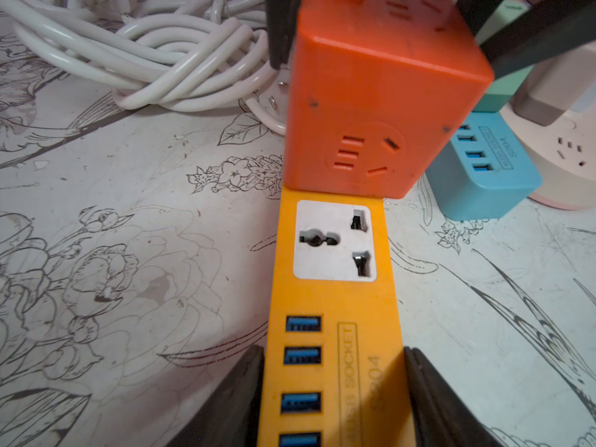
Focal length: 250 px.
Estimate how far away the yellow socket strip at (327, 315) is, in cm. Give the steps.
True size ~ 4.4 cm
Edges: (269, 315), (398, 315)
Size in pixels = 398 - 269 = 129 px
Distance = focal length * true size / size in pixels = 250 * 4.4 / 129 = 8.5 cm
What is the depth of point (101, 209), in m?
0.127
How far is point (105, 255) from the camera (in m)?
0.117
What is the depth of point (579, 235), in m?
0.165
